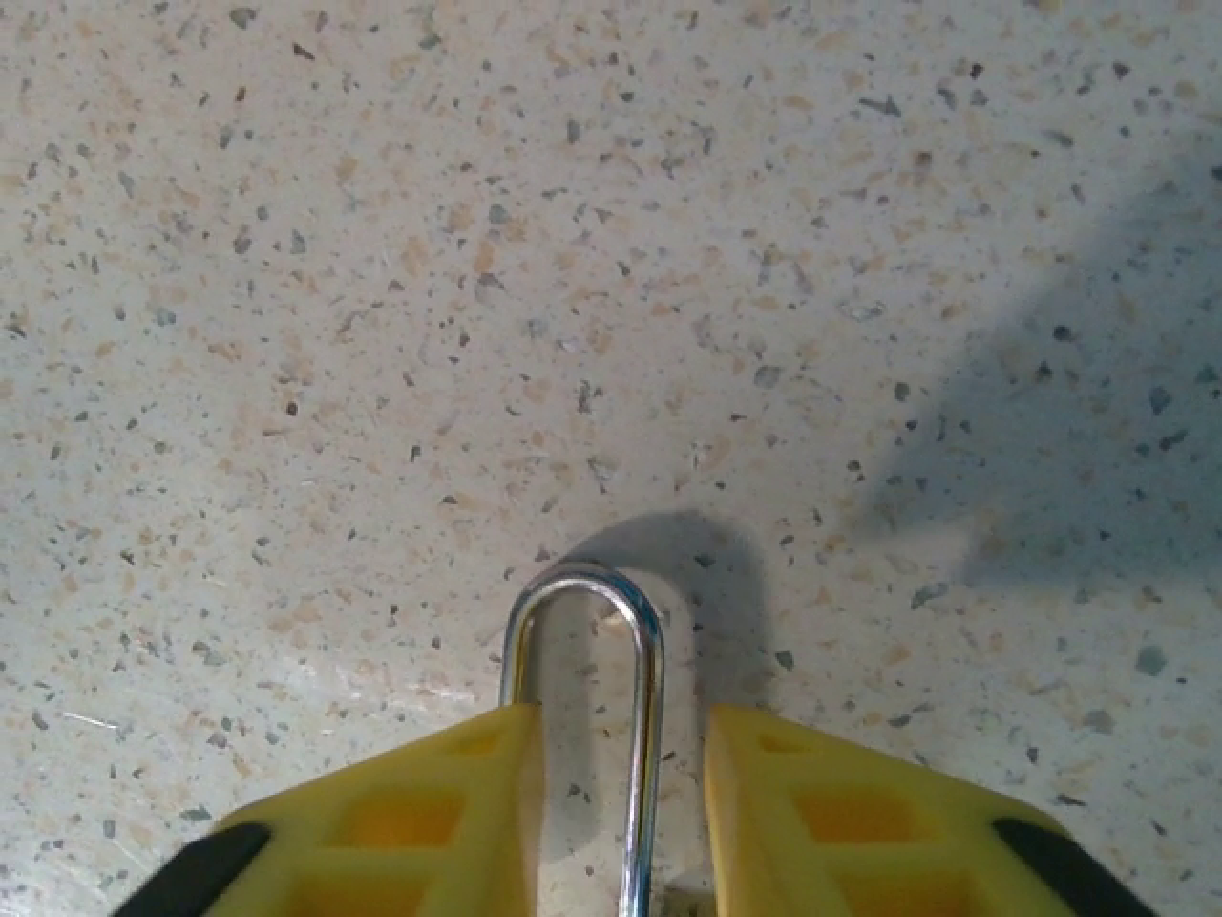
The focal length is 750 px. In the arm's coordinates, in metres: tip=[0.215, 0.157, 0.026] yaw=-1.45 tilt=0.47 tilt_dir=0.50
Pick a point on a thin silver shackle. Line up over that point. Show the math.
Thin silver shackle: at (608, 583)
Where the gripper would land: (643, 704)
Error right in the picture ≈ -0.005 m
Error up in the picture ≈ 0.017 m
Picture right, in the arm's axes = (cos(yaw), sin(yaw)) = (cos(-1.45), sin(-1.45)) = (0.121, -0.993)
Picture up, in the arm's axes = (-sin(yaw), cos(yaw)) = (0.993, 0.121)
Move = error right × picture right + error up × picture up = -0.005 × (0.121, -0.993) + 0.017 × (0.993, 0.121) = (0.016, 0.007) m
Goal = tip + move = (0.215, 0.157) + (0.016, 0.007) = (0.231, 0.164) m
Length of the move = √(0.016² + 0.007²) = 0.017 m
Lined up already (within 0.02 m)? 0.017 < 0.02, so yes
